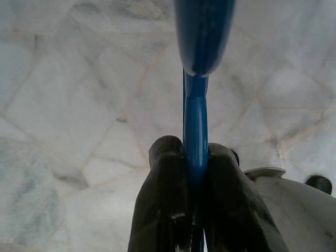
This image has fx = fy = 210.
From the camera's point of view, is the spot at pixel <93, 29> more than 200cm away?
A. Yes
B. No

B

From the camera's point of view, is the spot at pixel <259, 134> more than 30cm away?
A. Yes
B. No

A

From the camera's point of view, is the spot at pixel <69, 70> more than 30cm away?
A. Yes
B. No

A

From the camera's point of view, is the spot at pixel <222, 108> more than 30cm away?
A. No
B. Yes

B

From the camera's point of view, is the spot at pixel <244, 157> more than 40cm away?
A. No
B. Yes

B

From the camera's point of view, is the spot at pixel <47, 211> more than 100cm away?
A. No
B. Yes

A

